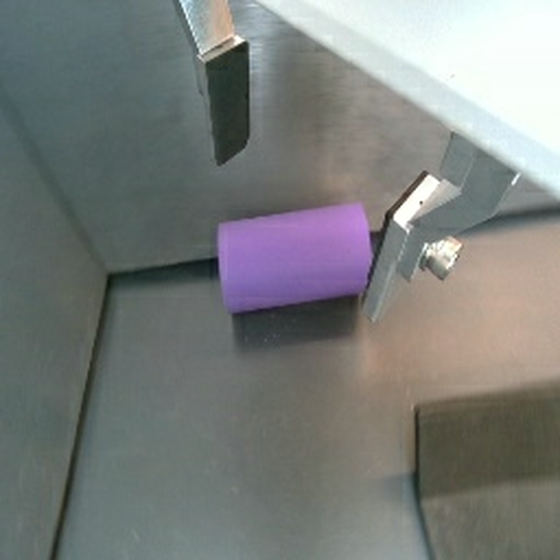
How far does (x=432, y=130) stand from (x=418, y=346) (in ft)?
0.427

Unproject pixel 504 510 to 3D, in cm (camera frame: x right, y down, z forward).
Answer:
(12.4, 9.2, 18.2)

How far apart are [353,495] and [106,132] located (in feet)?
0.851

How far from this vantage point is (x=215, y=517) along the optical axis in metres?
0.196

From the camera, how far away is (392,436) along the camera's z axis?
8.32 inches

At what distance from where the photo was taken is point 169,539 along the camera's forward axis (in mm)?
192

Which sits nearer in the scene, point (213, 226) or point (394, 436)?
point (394, 436)

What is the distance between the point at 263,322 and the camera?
25.5 cm

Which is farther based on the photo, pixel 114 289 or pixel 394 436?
pixel 114 289

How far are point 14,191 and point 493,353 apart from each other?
0.344 m

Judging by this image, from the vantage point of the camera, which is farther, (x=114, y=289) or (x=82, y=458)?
(x=114, y=289)

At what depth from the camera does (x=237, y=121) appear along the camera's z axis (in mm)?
169

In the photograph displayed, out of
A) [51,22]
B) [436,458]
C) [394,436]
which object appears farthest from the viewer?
[51,22]

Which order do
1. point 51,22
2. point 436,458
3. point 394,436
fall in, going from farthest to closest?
point 51,22, point 394,436, point 436,458

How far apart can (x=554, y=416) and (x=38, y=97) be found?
37.5 centimetres

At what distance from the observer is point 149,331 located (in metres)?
0.257

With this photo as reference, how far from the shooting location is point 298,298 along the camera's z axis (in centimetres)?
23.6

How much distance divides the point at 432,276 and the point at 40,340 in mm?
279

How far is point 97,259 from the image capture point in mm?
272

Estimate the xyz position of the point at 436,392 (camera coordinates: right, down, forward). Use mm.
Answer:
(106, 54, 222)

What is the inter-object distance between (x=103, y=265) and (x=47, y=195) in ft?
0.182

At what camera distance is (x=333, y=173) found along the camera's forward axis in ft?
0.886

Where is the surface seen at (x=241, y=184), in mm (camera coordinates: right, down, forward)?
(-25, -57, 269)
